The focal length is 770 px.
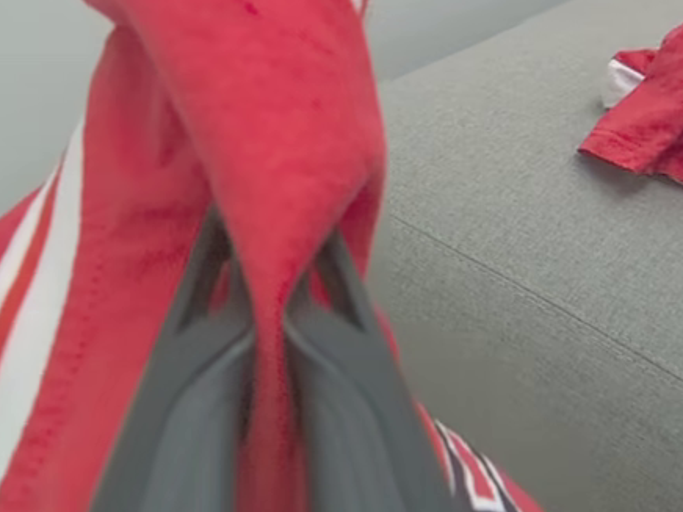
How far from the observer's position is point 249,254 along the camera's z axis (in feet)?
0.27

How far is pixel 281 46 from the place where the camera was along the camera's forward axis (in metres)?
0.09

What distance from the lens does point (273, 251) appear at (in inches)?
3.21

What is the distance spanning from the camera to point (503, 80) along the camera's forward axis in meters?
0.62

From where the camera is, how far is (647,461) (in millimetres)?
422

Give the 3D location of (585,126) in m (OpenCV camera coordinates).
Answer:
(0.176, -0.095, 0.556)

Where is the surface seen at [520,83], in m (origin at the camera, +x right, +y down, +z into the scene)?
(0.145, -0.140, 0.617)

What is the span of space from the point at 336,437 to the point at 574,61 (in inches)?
25.10

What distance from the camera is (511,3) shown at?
1243mm

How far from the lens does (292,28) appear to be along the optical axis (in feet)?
0.29

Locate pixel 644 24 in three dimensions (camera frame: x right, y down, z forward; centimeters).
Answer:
(28.9, -22.1, 72.4)

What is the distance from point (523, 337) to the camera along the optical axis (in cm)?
45.9

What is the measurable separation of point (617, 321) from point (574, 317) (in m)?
0.02

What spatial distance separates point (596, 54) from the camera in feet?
2.17
